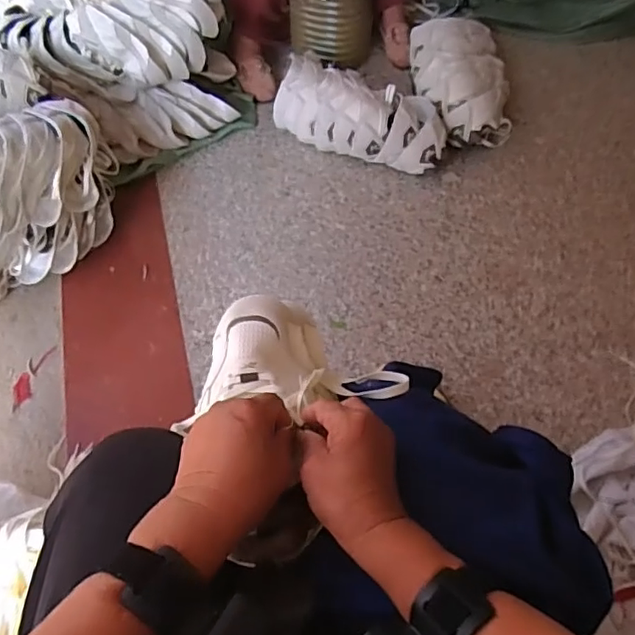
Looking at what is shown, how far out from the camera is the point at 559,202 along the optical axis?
117.4 centimetres

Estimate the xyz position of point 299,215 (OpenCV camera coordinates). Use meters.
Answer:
(-0.037, -0.211, 1.166)

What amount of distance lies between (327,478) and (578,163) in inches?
43.89

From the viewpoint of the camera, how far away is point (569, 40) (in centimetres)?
153.5

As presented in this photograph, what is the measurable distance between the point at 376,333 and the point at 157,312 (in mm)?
408

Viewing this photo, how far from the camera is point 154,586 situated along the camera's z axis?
0.304 meters

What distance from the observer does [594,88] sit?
133.6cm

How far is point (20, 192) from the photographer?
2.945 ft

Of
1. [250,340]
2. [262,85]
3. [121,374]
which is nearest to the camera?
[250,340]

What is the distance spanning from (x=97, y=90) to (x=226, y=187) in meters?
0.315

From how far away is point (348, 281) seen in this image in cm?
107.3

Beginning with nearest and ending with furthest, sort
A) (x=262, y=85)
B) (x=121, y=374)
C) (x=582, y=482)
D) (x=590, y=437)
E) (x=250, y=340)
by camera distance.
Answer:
(x=250, y=340), (x=582, y=482), (x=590, y=437), (x=121, y=374), (x=262, y=85)

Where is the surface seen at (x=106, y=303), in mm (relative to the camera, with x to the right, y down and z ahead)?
(-398, -26, 1061)

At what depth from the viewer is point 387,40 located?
1.421 meters

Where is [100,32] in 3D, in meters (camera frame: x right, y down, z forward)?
(-0.411, -0.539, 1.065)

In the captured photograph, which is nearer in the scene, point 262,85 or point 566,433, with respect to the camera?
point 566,433

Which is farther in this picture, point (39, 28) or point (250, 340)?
point (39, 28)

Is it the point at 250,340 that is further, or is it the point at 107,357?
the point at 107,357

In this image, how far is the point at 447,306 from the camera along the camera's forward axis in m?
1.041

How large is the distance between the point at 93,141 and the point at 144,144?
10.16 inches

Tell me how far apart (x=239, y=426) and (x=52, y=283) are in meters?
0.862

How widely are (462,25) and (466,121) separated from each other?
273mm

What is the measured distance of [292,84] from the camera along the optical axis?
1187 mm
